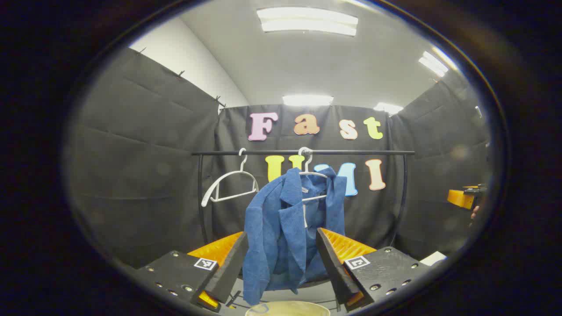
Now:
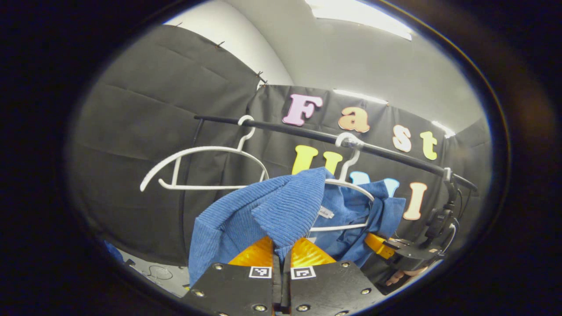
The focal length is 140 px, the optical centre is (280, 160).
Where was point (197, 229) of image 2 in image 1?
[250, 212]
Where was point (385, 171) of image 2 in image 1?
[340, 160]
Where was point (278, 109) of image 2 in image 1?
[242, 129]
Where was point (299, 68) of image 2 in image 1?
[247, 82]
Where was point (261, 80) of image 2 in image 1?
[219, 105]
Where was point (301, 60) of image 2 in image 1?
[248, 75]
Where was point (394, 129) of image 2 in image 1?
[339, 124]
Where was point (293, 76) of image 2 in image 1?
[245, 93]
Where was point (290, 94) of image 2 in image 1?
[249, 114]
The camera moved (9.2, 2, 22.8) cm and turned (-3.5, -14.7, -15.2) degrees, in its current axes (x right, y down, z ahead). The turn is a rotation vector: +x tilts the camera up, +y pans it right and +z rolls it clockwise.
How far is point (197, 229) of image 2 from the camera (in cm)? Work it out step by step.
Same point in image 1: (250, 212)
Lens distortion: too large to triangulate
Estimated depth ≈ 14.8 cm
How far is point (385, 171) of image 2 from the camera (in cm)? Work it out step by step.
Same point in image 1: (340, 160)
Lens distortion: too large to triangulate
Estimated depth ≈ 73.2 cm
